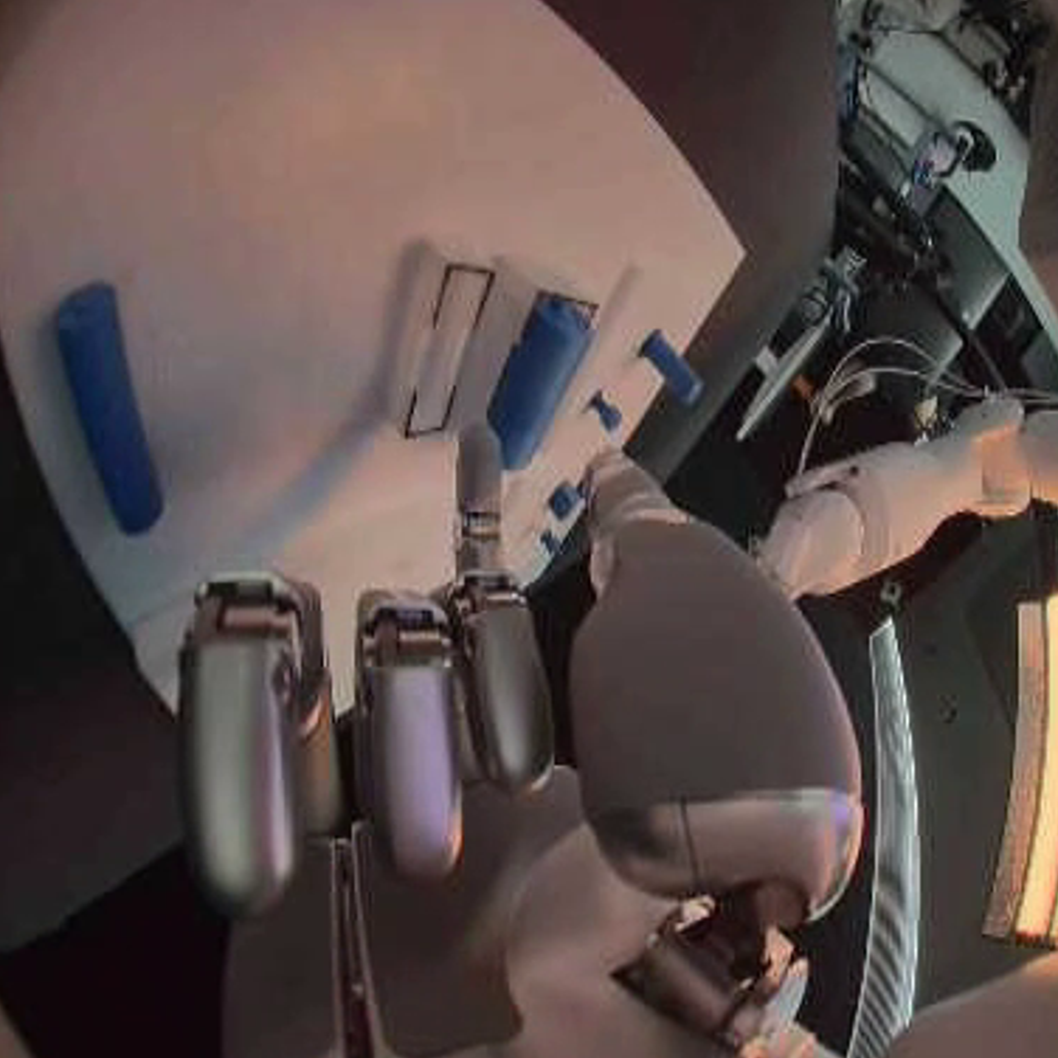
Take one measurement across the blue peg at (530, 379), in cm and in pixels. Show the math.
Physical size ≈ 2.5 cm
Edges: (505, 367), (563, 395)
Size in pixels = √((563 - 505)² + (395 - 367)²) = 64 px
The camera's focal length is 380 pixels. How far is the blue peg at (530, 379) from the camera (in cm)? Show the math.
Depth = focal length · physical size / size in pixels = 380 · 2.5 / 64 = 14.8 cm
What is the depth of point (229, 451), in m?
0.09
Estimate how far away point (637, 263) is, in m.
0.17
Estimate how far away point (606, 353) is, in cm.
21.3
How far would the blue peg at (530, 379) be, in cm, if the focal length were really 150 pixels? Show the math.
Depth = focal length · physical size / size in pixels = 150 · 2.5 / 64 = 5.9 cm
